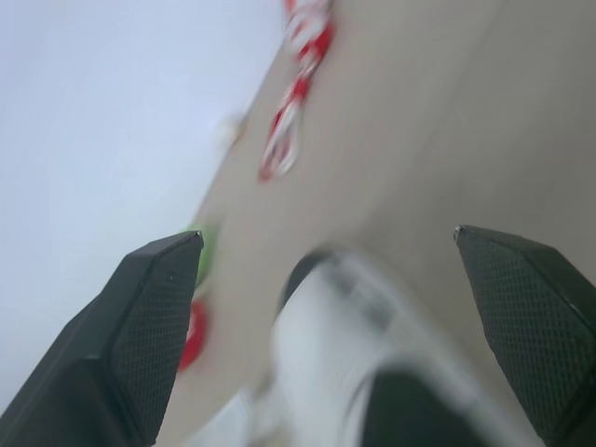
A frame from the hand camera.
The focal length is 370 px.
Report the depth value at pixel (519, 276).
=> Approximately 7.3 cm.
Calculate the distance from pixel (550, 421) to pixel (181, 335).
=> Approximately 7.6 cm.
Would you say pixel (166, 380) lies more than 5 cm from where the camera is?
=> Yes.
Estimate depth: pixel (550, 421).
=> Approximately 6.8 cm.
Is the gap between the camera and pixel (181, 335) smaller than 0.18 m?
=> Yes.
